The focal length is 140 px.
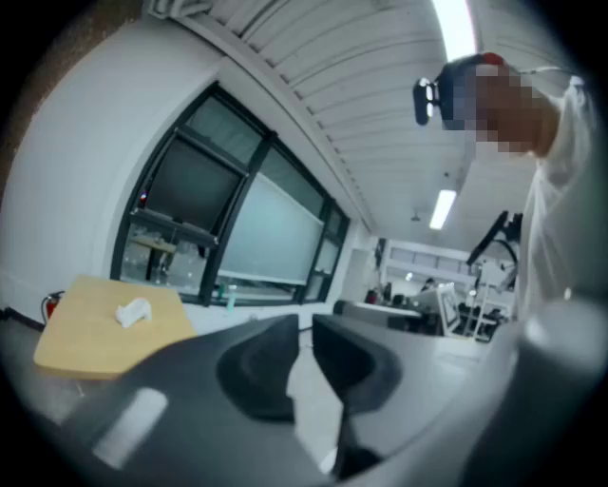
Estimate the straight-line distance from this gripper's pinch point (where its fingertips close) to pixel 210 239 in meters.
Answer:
1.468

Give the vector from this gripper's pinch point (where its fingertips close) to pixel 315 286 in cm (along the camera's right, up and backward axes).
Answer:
(20.8, -92.0, -297.8)

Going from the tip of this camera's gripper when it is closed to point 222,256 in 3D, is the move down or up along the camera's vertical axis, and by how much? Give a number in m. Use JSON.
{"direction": "down", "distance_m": 0.084}

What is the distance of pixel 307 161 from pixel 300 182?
36.3 cm

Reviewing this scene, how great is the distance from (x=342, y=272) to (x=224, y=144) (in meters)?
3.178

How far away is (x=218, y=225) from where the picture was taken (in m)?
1.368

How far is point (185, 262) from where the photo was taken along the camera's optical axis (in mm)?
1448

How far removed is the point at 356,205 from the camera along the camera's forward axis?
9.575ft

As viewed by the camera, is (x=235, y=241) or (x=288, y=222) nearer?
(x=235, y=241)

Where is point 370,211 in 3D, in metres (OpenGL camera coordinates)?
(1.634, 0.802, -3.439)

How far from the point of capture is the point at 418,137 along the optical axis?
1188 mm

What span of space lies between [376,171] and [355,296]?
7.998 ft

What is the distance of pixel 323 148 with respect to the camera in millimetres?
1767

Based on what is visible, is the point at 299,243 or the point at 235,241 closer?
the point at 235,241

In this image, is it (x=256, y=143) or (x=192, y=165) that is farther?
(x=256, y=143)

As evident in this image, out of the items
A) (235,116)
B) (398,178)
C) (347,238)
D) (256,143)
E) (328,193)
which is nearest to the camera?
(235,116)

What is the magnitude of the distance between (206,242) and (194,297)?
0.644 m

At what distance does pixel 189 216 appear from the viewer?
1.262 metres

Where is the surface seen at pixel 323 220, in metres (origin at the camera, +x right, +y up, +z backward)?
(0.338, 0.444, -2.752)

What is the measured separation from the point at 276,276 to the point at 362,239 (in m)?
2.649

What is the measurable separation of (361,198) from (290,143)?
1938 millimetres

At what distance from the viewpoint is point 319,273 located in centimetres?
289.4

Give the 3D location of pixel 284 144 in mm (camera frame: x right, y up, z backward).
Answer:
(-300, 1376, -1749)

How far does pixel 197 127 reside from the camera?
1030 mm

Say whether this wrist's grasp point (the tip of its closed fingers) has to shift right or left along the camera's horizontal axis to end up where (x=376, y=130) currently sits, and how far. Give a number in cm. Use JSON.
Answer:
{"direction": "right", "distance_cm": 84.6}

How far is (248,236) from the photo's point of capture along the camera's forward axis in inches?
65.30

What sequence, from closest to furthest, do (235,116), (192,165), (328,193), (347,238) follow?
(192,165)
(235,116)
(328,193)
(347,238)
